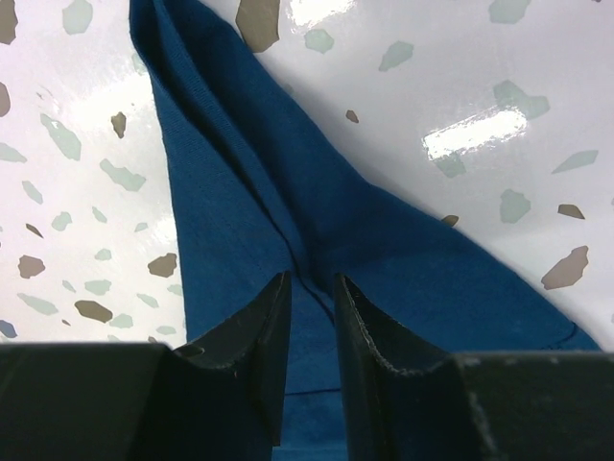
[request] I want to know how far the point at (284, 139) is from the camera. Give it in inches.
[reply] 5.2
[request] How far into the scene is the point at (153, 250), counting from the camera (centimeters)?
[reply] 17.4
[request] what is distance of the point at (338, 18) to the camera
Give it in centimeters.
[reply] 11.3
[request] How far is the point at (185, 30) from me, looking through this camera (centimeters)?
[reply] 11.7
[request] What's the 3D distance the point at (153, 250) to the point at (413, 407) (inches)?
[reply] 6.0
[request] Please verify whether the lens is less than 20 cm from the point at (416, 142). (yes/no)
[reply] Yes
